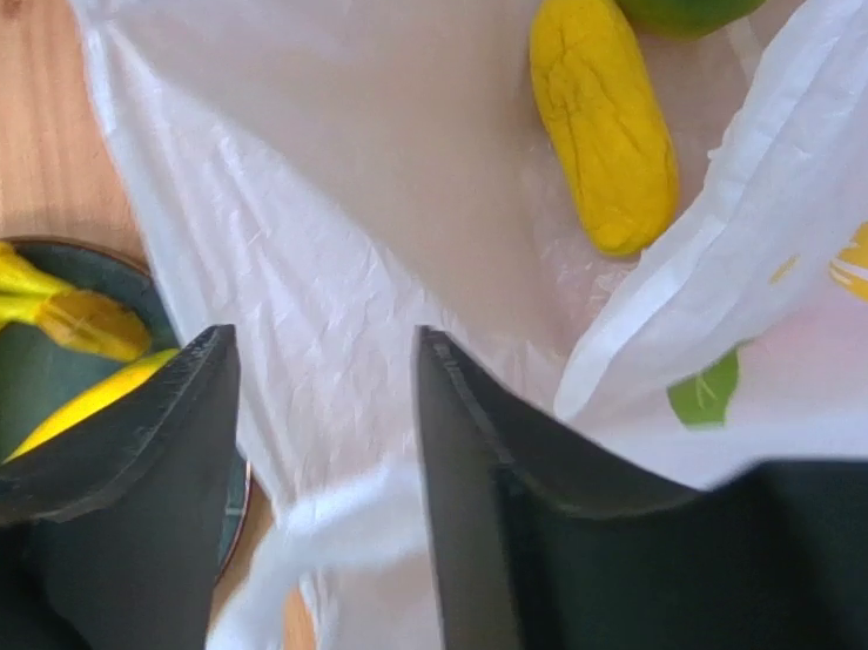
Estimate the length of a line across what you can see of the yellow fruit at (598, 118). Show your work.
True span ≈ 4.7 cm
Opposite edges: (550, 136), (655, 99)
Span in the image = sqrt((655 - 550)^2 + (136 - 99)^2) = 111 px
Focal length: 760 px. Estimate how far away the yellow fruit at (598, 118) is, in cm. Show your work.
Distance from the camera = focal length * true span / span in the image = 760 * 4.7 / 111 = 32.2 cm
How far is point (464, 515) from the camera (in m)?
0.088
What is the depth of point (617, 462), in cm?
8.3
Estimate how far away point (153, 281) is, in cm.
35.5
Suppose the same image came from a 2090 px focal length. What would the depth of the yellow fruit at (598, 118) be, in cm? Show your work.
Distance from the camera = focal length * true span / span in the image = 2090 * 4.7 / 111 = 88.5 cm
